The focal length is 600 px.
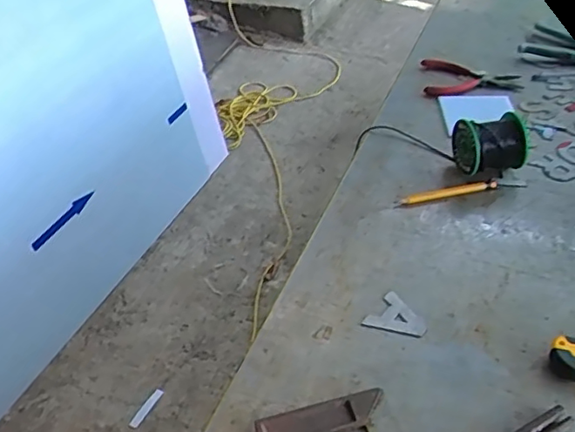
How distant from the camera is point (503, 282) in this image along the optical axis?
62.5cm

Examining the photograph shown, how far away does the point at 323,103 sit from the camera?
2454 millimetres

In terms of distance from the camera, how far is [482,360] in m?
0.546

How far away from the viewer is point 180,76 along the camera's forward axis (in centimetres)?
177.0

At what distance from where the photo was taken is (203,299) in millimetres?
1617

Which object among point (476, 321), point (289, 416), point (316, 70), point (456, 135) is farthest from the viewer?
point (316, 70)

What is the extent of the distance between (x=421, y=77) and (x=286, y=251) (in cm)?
83.1

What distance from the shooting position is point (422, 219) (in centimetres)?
69.5

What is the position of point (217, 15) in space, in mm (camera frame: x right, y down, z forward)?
(-312, -893, 2653)

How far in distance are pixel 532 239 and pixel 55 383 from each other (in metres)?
1.163

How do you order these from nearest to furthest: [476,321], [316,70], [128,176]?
[476,321] → [128,176] → [316,70]

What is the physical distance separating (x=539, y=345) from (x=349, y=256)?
205mm

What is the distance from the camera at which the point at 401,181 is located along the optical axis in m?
0.755

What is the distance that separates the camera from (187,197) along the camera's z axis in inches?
73.49

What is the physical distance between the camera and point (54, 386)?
1400mm

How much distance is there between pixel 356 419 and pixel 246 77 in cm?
221.9

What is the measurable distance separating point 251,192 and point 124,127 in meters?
0.466

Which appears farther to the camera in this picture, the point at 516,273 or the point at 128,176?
the point at 128,176

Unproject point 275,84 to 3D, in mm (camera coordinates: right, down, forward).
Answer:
(-50, -561, 2534)

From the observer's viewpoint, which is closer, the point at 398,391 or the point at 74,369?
the point at 398,391

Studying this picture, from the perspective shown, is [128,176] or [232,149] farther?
[232,149]

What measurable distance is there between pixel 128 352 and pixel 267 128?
1.146 meters

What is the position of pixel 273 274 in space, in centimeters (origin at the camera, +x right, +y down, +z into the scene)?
(-3.8, 16.5, 167.2)
